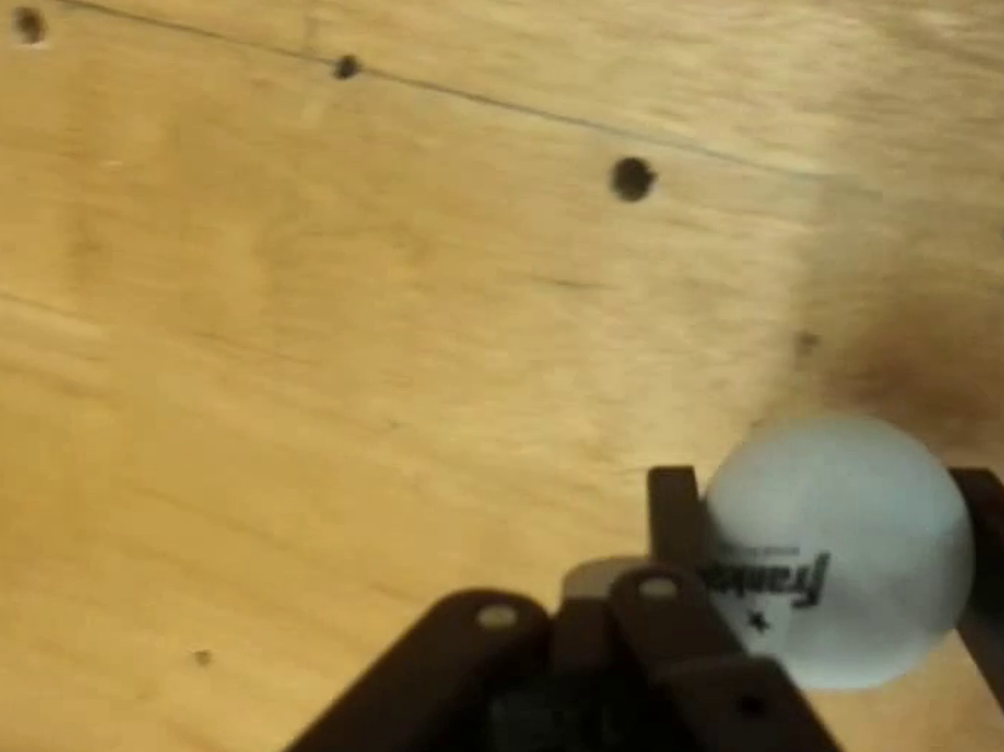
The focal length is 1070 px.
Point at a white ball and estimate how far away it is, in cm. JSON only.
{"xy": [867, 537], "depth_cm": 14.1}
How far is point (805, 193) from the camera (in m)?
0.210
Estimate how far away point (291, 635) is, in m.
0.276
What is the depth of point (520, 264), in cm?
23.3
